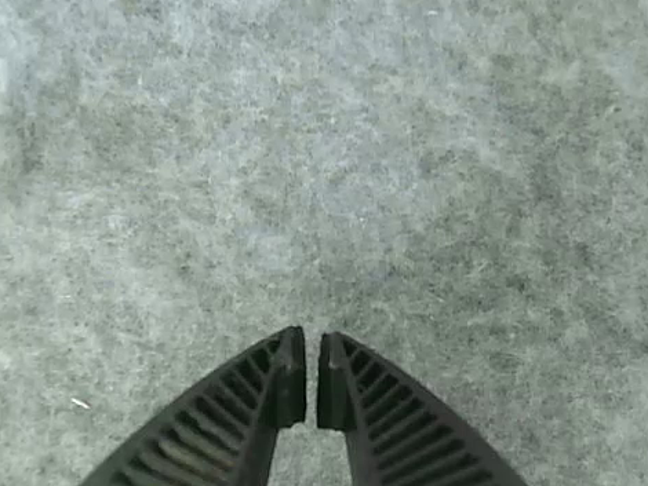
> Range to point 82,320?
15.7 cm
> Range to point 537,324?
16.3 cm
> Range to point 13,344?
15.6 cm
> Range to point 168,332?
15.8 cm
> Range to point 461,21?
16.8 cm
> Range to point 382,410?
10.6 cm
